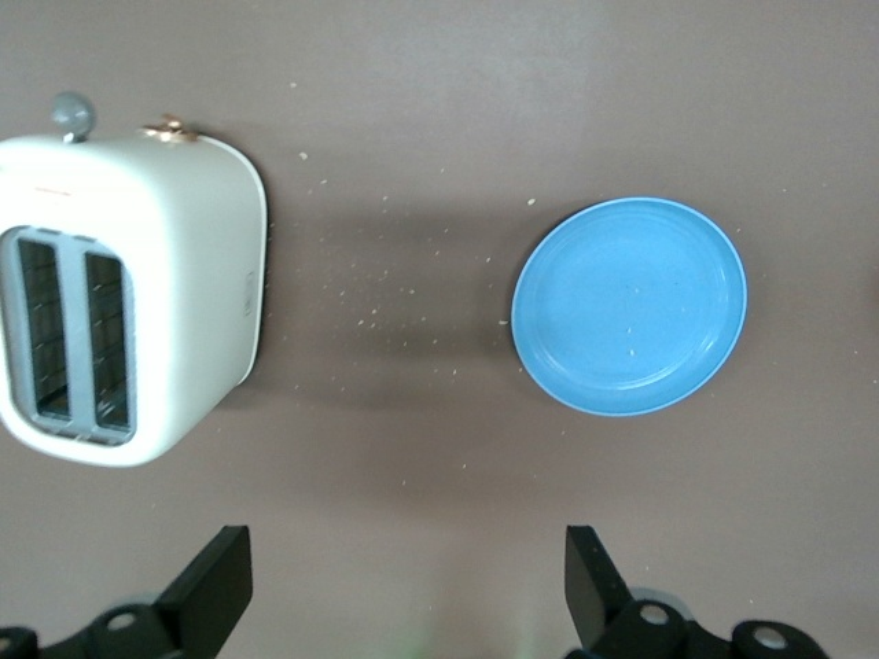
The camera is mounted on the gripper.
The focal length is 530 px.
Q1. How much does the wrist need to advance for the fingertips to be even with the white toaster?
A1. 172 millimetres.

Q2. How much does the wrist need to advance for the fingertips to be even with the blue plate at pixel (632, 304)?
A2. 316 millimetres.

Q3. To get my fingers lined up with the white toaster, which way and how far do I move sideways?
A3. 186 millimetres to the left.

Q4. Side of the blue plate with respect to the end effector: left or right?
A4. Right.

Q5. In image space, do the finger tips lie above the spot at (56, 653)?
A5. Yes.

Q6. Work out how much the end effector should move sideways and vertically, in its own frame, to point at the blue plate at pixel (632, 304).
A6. 177 millimetres to the right and 62 millimetres up.

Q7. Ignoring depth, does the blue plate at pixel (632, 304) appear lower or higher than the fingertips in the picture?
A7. Higher.

